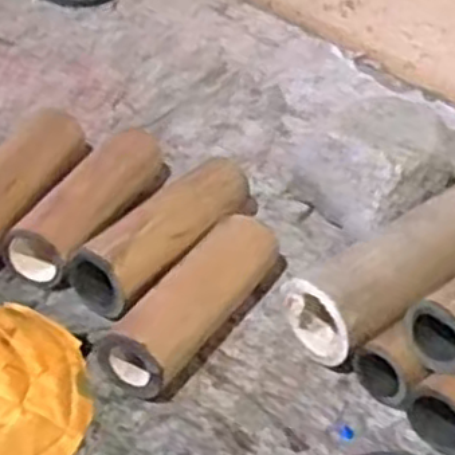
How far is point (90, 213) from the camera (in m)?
0.734
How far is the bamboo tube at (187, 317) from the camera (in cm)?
68.2
